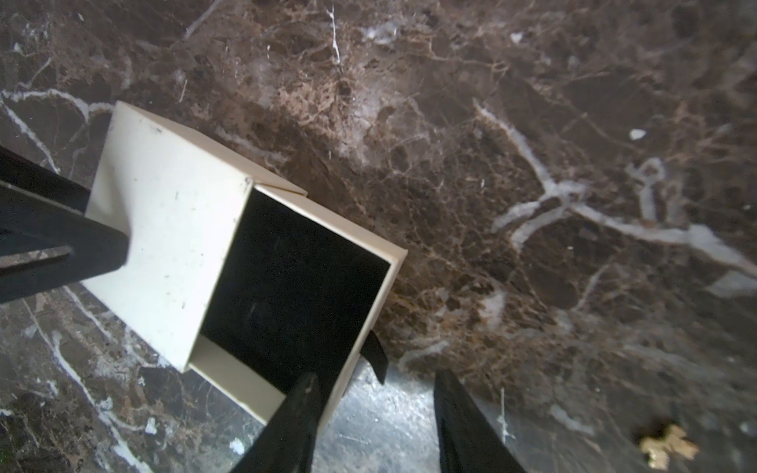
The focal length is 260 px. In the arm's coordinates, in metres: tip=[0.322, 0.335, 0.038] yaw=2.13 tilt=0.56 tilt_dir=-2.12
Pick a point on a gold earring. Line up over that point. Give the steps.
Gold earring: pixel (669, 444)
Spot straight below the gripper: (393, 358)
Offset right in the picture ~ 0.098 m
Offset up in the picture ~ -0.017 m
Picture right, in the arm's axes = (cos(yaw), sin(yaw)) = (cos(2.13), sin(2.13)) = (-0.531, 0.848)
Picture up, in the arm's axes = (-sin(yaw), cos(yaw)) = (-0.848, -0.531)
Move = offset right * picture right + offset up * picture up = 0.098 * (-0.531, 0.848) + (-0.017) * (-0.848, -0.531) = (-0.038, 0.092) m
New position = tip + move = (0.322, 0.335) + (-0.038, 0.092) = (0.284, 0.427) m
Length of the move = sqrt((-0.038)**2 + 0.092**2) = 0.100 m
Lined up to begin with (within 0.02 m)? 0.100 >= 0.02, so no
